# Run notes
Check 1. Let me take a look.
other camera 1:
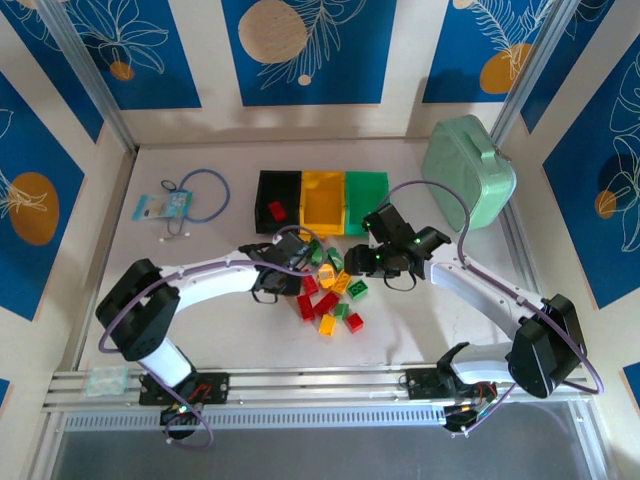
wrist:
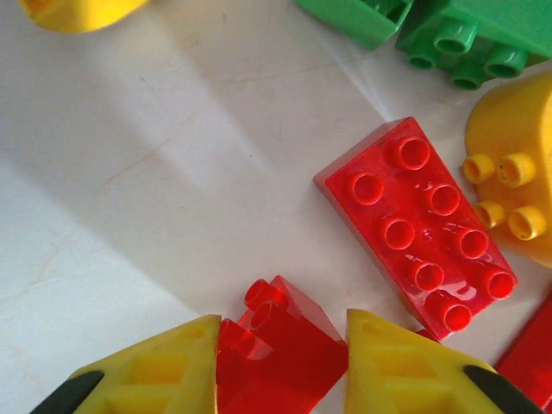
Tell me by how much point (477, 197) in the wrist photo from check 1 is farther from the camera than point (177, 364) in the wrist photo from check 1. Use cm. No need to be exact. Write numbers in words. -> five centimetres
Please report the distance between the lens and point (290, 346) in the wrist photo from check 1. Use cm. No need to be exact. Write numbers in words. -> eight centimetres
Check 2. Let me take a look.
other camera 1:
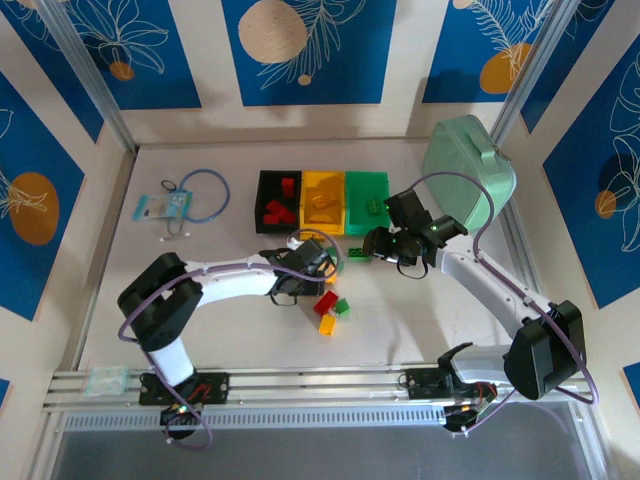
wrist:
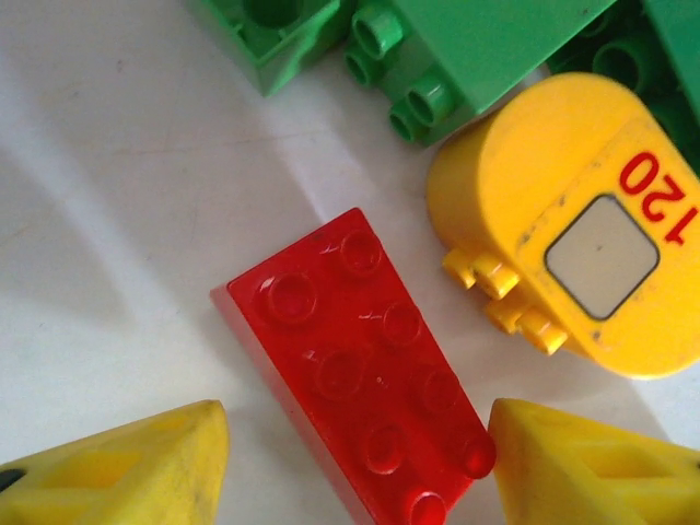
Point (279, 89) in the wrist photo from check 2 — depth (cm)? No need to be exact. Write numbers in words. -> ten centimetres
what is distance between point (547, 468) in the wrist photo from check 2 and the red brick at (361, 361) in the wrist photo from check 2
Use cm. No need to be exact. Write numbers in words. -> four centimetres
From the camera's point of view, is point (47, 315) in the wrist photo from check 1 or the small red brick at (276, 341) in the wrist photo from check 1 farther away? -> point (47, 315) in the wrist photo from check 1
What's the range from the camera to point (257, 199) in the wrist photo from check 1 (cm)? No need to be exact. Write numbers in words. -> eleven centimetres
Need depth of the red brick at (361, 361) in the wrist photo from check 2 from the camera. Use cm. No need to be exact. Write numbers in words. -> eight centimetres
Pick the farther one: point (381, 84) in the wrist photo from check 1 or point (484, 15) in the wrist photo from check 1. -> point (381, 84) in the wrist photo from check 1
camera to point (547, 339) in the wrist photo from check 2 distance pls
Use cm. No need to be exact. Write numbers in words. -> eight centimetres
